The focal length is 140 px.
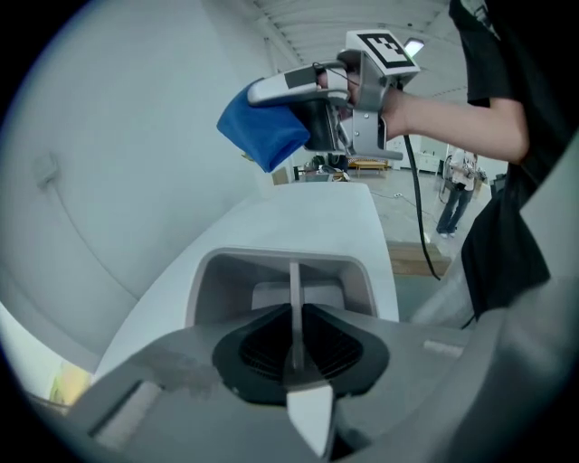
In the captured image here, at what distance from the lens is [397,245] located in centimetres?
130.5

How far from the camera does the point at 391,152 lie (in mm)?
122

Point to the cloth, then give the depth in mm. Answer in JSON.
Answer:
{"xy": [261, 132], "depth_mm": 131}

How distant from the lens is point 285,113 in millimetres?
129

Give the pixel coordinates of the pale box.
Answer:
(280, 271)

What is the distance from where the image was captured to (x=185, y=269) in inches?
13.36

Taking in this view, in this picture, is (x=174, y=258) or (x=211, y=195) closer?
(x=174, y=258)

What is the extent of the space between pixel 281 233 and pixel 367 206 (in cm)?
29.7

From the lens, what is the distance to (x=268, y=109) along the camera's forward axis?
124 millimetres

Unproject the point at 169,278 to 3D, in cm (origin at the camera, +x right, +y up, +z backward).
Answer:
(-37.5, -13.0, -31.9)

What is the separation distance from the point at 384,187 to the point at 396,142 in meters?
2.138

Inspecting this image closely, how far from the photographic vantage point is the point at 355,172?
3.942 m

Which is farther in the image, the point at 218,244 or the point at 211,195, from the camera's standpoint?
the point at 211,195

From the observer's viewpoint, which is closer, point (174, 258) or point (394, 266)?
point (174, 258)

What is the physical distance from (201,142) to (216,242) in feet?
1.810

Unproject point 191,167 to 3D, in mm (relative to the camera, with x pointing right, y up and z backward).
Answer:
(-484, 319, -518)

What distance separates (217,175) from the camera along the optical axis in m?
0.672

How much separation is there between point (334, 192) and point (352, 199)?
0.112 m

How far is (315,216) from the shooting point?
1.389ft
